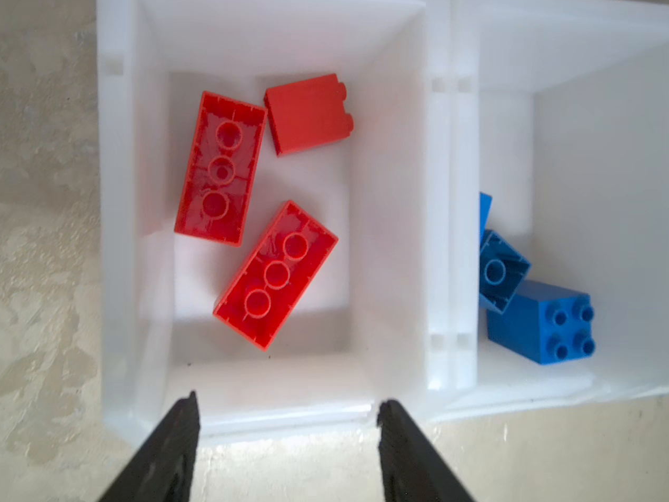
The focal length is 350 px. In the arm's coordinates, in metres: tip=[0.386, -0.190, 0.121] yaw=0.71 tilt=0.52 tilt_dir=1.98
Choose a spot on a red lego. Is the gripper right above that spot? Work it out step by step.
Red lego: pixel (281, 266)
Going straight down, the gripper lands at: (261, 337)
Offset right in the image ≈ 0.011 m
Offset up in the image ≈ 0.033 m
Image right, in the arm's axes = (cos(yaw), sin(yaw)) = (cos(0.71), sin(0.71)) = (0.758, 0.652)
Image up, in the arm's axes = (-sin(yaw), cos(yaw)) = (-0.652, 0.758)
Move = offset right * image right + offset up * image up = 0.011 * (0.758, 0.652) + 0.033 * (-0.652, 0.758) = (-0.013, 0.032) m
New position = tip + move = (0.386, -0.190) + (-0.013, 0.032) = (0.373, -0.158) m
Length of the move = sqrt((-0.013)^2 + 0.032^2) = 0.035 m
Lined up (within 0.02 m)? 0.035 >= 0.02, so no
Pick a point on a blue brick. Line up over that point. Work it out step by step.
Blue brick: pixel (545, 325)
Going straight down, the gripper lands at: (261, 337)
Offset right in the image ≈ 0.144 m
Offset up in the image ≈ 0.003 m
Image right, in the arm's axes = (cos(yaw), sin(yaw)) = (cos(0.71), sin(0.71)) = (0.758, 0.652)
Image up, in the arm's axes = (-sin(yaw), cos(yaw)) = (-0.652, 0.758)
Move = offset right * image right + offset up * image up = 0.144 * (0.758, 0.652) + 0.003 * (-0.652, 0.758) = (0.107, 0.096) m
New position = tip + move = (0.386, -0.190) + (0.107, 0.096) = (0.493, -0.094) m
Length of the move = sqrt(0.107^2 + 0.096^2) = 0.144 m
Lined up before the move (within 0.02 m)? 0.144 >= 0.02, so no
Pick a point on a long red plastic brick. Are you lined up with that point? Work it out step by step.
Long red plastic brick: pixel (309, 121)
Going straight down, the gripper lands at: (261, 337)
Offset right in the image ≈ 0.026 m
Offset up in the image ≈ 0.101 m
Image right, in the arm's axes = (cos(yaw), sin(yaw)) = (cos(0.71), sin(0.71)) = (0.758, 0.652)
Image up, in the arm's axes = (-sin(yaw), cos(yaw)) = (-0.652, 0.758)
Move = offset right * image right + offset up * image up = 0.026 * (0.758, 0.652) + 0.101 * (-0.652, 0.758) = (-0.046, 0.094) m
New position = tip + move = (0.386, -0.190) + (-0.046, 0.094) = (0.340, -0.096) m
Length of the move = sqrt((-0.046)^2 + 0.094^2) = 0.105 m
Lined up (within 0.02 m)? 0.105 >= 0.02, so no
